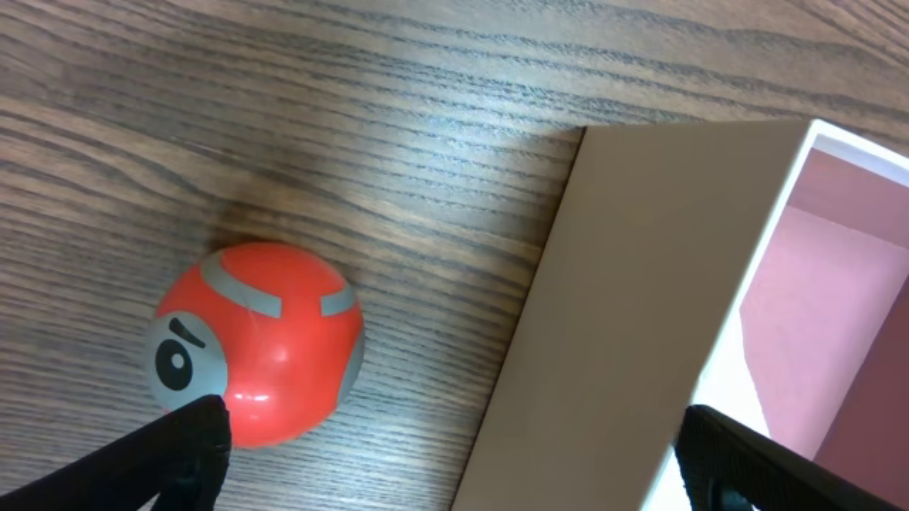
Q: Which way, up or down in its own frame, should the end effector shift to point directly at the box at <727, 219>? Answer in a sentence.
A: Go up.
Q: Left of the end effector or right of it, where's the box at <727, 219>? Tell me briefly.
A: Right, I think.
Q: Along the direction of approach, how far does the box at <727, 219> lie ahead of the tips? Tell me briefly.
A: Around 0.02 meters to go.
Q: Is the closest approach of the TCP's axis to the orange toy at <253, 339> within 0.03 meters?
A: No
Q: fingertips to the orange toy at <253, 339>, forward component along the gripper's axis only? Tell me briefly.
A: 0.02 meters forward.
